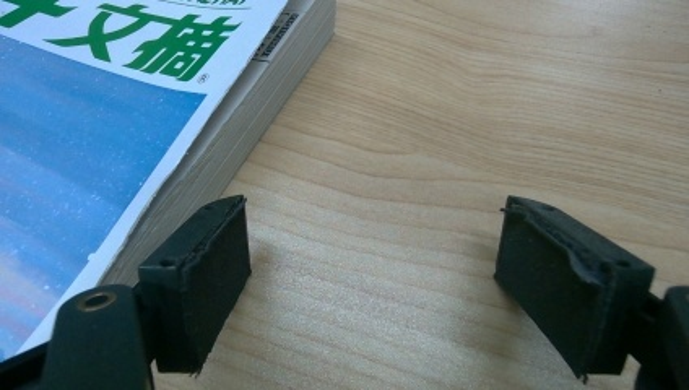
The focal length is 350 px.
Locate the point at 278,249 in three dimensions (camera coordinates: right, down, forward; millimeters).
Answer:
(-19, 16, 106)

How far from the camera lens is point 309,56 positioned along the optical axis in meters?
0.139

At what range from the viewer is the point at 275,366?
0.295ft

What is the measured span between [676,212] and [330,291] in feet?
0.366

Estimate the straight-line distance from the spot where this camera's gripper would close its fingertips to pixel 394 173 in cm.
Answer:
1.7

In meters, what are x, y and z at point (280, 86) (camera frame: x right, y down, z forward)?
(-0.023, -0.038, 0.125)

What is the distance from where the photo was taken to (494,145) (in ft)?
0.407

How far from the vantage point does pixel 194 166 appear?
9.6 cm

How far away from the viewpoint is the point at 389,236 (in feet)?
0.353

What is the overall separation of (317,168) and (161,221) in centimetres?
5.0

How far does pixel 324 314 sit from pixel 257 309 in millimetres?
18

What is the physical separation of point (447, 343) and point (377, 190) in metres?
0.049

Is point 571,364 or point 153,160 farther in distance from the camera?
point 153,160

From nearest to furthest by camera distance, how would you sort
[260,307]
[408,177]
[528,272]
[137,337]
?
[137,337] → [528,272] → [260,307] → [408,177]

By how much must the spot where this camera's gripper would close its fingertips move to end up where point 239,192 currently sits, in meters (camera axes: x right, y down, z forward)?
(-0.043, -0.007, 0.003)

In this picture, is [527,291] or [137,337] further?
[527,291]

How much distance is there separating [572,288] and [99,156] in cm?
11.7

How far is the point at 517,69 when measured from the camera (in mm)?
143

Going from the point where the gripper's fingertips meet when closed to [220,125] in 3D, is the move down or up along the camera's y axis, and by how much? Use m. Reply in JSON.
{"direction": "up", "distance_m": 0.026}

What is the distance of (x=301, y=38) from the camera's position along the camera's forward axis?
0.419 feet

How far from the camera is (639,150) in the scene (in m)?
0.123

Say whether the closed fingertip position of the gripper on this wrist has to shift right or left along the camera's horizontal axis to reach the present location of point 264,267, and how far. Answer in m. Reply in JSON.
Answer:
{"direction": "left", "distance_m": 0.032}

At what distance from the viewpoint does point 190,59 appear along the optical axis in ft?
0.370

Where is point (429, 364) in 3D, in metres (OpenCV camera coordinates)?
(0.022, 0.044, 0.090)

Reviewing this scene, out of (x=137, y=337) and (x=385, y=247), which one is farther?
(x=385, y=247)

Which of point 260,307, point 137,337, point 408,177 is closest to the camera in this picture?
point 137,337

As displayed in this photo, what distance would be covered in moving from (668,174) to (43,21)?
0.228m
